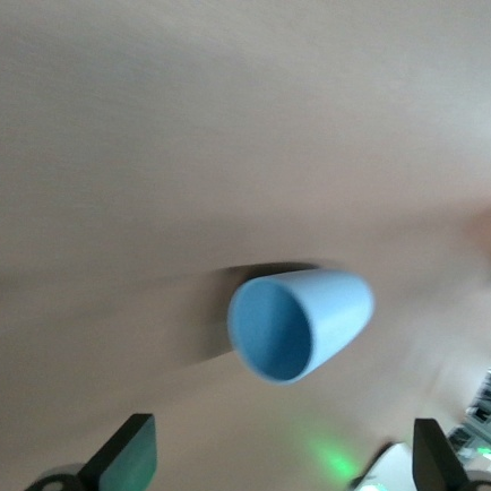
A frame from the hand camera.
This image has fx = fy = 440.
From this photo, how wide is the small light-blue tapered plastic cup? 7.3 cm
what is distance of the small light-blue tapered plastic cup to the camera 34.7 cm
